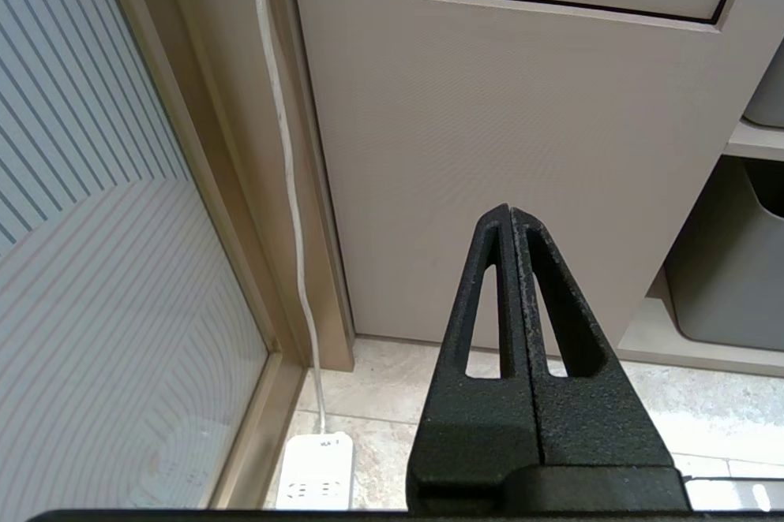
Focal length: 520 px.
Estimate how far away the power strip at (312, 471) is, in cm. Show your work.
Physical size: about 9.8 cm
Opposite edges: (281, 471), (353, 471)
Apparent size = 353 - 281 = 72 px
Depth = focal length * physical size / apparent size = 520 * 9.8 / 72 = 70.8 cm
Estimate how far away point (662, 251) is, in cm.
63.1
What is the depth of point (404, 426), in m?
0.778
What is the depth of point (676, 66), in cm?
45.1
